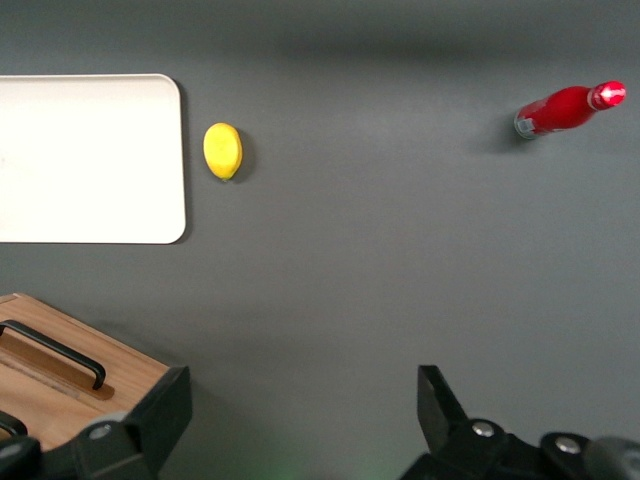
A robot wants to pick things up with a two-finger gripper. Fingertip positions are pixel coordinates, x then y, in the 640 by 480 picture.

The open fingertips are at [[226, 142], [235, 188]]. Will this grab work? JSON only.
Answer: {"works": false, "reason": "finger_hits_object"}

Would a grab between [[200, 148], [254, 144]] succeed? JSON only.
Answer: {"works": true}

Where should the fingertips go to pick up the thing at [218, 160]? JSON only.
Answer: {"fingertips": [[199, 153], [254, 161]]}

